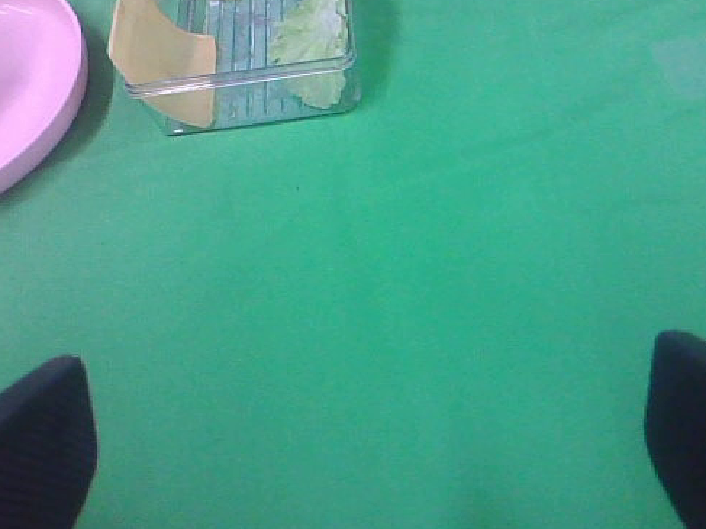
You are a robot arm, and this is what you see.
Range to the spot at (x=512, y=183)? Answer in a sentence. Looking through the camera, the spot at (x=512, y=183) is about 15.3 inches away.
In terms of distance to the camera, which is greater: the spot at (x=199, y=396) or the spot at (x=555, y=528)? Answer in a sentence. Of the spot at (x=199, y=396) and the spot at (x=555, y=528), the more remote from the camera is the spot at (x=199, y=396).
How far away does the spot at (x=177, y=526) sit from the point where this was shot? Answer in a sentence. The distance between the lens and the spot at (x=177, y=526) is 12.9 inches.
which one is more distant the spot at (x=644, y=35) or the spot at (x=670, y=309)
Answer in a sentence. Given the spot at (x=644, y=35) and the spot at (x=670, y=309), the farther one from the lens is the spot at (x=644, y=35).
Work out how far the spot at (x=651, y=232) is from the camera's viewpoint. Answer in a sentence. The range from the camera to the spot at (x=651, y=232) is 14.3 inches.
